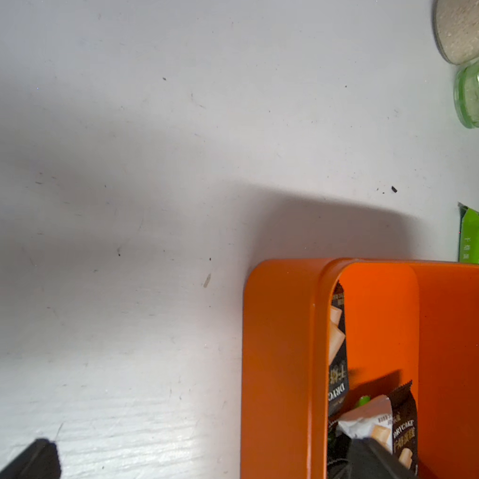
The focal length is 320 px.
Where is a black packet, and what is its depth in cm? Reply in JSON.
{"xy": [338, 378], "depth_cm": 18.3}
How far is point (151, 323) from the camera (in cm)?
16.2
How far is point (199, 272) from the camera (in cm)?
17.5
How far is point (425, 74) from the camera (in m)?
0.281
